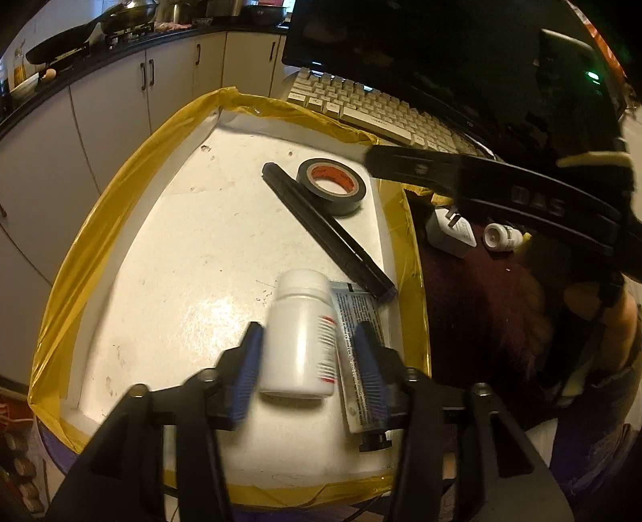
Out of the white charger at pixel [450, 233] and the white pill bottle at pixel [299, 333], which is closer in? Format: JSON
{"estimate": "white pill bottle"}
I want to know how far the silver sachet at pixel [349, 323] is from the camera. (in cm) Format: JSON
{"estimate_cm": 13.4}
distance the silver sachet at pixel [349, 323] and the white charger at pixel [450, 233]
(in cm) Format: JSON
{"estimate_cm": 13.0}
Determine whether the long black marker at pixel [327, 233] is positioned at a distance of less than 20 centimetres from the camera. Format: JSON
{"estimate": true}
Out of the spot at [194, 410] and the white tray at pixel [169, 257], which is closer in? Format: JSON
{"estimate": "spot at [194, 410]"}
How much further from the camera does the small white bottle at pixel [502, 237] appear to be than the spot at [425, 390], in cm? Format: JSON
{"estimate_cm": 14.9}
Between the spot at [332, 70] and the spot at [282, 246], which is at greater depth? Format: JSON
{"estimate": "spot at [332, 70]"}
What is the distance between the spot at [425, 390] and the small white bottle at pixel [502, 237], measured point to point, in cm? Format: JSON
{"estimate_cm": 24.4}
